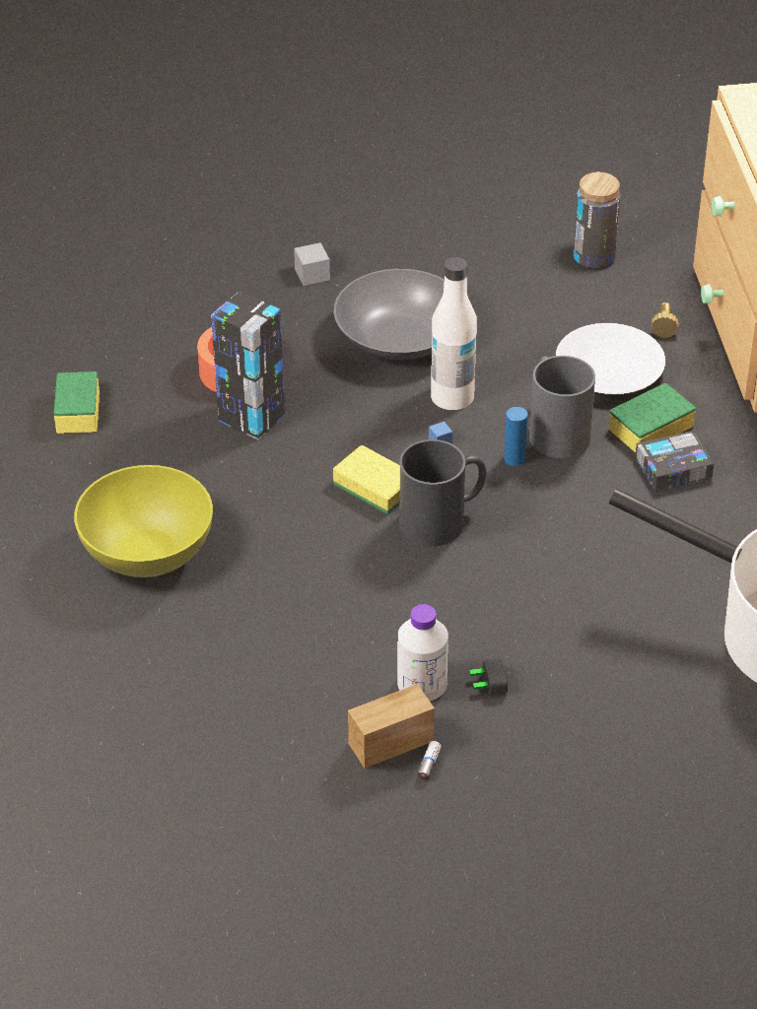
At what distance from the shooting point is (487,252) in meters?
3.45

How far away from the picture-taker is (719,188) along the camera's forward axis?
3216 mm

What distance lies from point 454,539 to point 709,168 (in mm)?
682

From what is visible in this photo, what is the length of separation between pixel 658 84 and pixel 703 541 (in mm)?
1184

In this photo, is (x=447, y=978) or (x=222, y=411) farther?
(x=222, y=411)

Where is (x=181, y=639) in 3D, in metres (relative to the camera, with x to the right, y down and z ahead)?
(-0.245, 0.169, 2.887)

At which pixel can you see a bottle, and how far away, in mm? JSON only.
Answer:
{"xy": [423, 652], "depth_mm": 2752}

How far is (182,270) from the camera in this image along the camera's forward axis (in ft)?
11.23

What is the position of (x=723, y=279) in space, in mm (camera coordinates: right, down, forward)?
(484, -315, 3238)

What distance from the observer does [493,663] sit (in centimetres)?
282.8

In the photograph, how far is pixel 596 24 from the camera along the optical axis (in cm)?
390.2

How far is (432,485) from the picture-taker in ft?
9.61

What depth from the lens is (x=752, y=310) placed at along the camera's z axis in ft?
10.21

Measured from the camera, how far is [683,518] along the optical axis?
3.04 m

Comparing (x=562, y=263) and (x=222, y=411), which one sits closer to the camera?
(x=222, y=411)

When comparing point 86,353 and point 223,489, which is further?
point 86,353

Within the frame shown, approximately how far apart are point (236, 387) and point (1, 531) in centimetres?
36.8

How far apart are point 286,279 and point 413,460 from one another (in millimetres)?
524

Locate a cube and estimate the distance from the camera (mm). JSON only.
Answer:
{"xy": [441, 433], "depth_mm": 3127}
